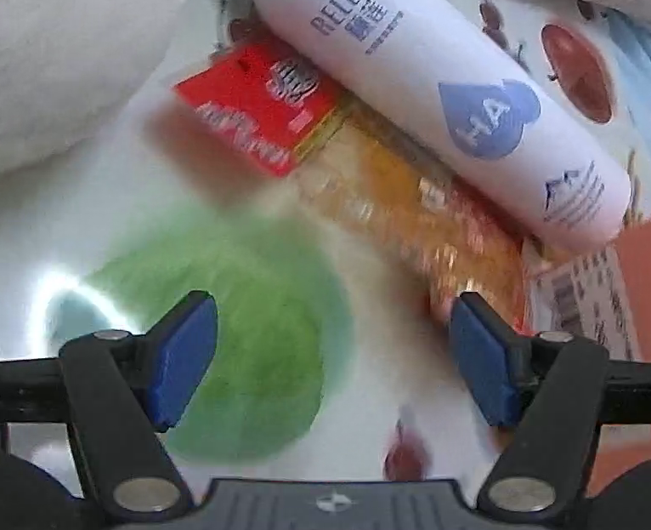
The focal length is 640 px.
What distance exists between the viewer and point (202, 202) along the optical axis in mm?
219

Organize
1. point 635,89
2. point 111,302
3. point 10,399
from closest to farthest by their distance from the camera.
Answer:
point 10,399 < point 111,302 < point 635,89

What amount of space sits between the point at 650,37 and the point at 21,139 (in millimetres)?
620

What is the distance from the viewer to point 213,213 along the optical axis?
0.722 feet

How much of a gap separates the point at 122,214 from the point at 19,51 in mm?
88

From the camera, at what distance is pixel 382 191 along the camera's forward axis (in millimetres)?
268

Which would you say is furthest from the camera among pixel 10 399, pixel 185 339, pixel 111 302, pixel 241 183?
pixel 241 183

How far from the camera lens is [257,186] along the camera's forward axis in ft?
0.77

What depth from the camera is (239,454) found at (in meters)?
0.20

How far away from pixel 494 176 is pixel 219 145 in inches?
4.90

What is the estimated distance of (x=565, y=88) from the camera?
413mm

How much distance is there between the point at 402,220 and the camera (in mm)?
263

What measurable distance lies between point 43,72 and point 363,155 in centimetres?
16.6

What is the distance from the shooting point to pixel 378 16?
0.24 metres

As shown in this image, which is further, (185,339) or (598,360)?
(185,339)

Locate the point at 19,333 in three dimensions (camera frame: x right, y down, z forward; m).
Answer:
(-0.088, 0.022, 0.169)

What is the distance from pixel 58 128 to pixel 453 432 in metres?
0.19

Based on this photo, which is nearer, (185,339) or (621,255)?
(185,339)

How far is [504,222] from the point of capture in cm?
30.6

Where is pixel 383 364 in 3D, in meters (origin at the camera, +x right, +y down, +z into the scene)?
(0.022, 0.039, 0.245)

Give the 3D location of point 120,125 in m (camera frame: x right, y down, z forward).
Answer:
(-0.071, -0.046, 0.207)

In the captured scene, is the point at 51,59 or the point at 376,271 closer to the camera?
the point at 51,59

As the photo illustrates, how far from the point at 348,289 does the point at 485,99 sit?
99 millimetres
